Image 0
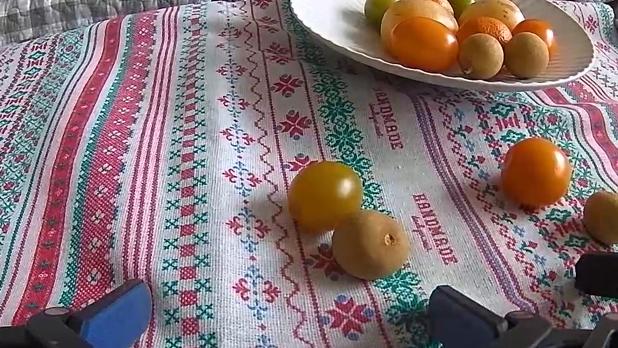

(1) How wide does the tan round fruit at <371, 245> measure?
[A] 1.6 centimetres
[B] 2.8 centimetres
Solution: [B]
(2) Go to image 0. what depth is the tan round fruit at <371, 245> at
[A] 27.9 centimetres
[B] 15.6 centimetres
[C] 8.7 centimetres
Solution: [B]
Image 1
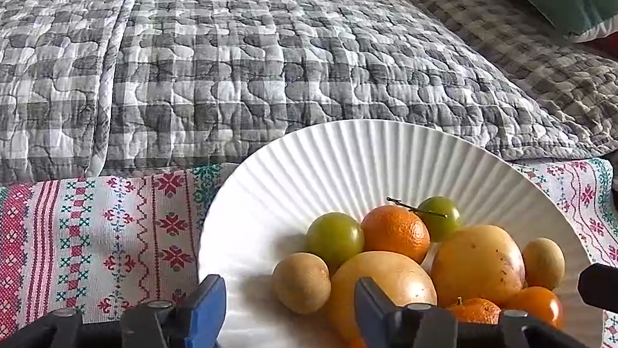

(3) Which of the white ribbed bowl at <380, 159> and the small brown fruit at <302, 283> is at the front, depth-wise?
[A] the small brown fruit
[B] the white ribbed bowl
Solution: [A]
